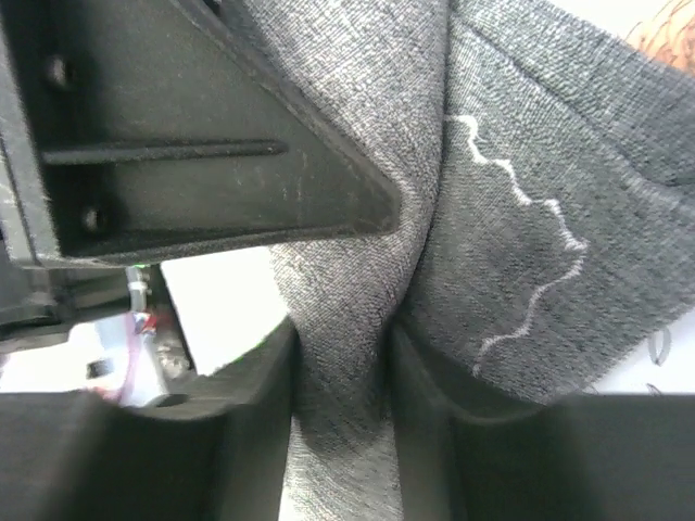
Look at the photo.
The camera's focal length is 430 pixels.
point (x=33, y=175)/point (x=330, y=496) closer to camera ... Point (x=33, y=175)
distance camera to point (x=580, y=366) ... 10.7 centimeters
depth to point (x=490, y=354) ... 12.5 centimeters
